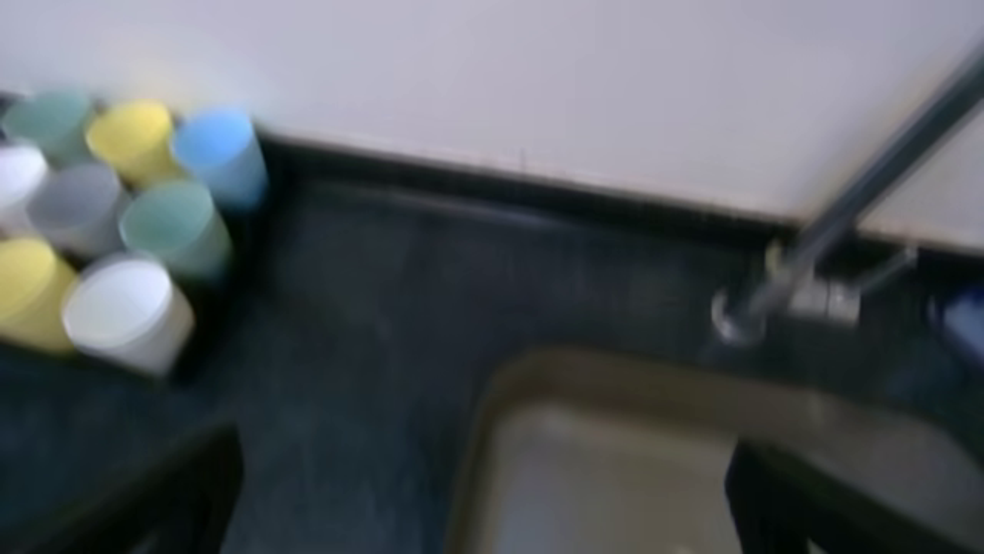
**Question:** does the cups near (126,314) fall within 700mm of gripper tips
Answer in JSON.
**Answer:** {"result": true}

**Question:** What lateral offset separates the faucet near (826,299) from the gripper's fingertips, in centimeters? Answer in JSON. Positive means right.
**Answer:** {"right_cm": 26.8}

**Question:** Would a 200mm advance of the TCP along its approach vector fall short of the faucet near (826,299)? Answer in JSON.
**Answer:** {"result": true}

